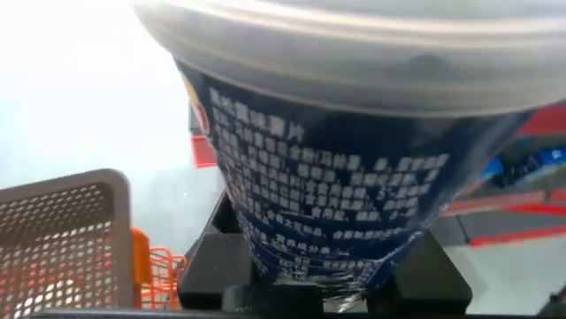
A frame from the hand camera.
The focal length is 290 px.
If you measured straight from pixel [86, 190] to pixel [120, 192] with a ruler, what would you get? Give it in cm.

The distance is about 5.1 centimeters.

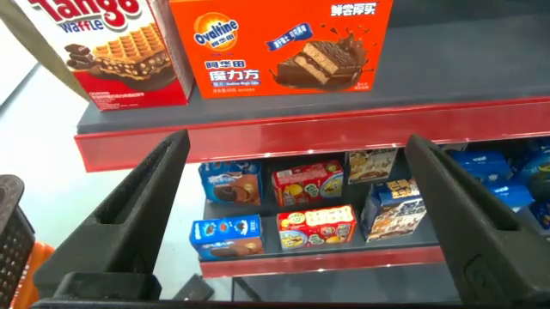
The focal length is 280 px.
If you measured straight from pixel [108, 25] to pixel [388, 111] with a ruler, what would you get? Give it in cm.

The distance is about 23.1 centimeters.

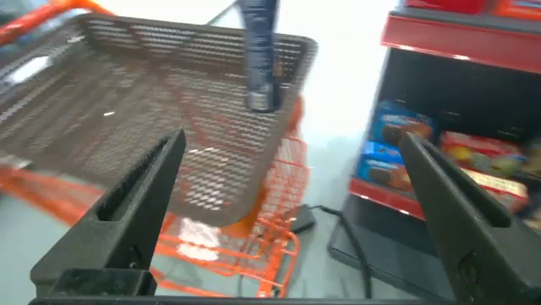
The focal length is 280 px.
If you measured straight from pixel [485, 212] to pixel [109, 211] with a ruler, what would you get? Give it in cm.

The distance is about 11.4 centimeters.

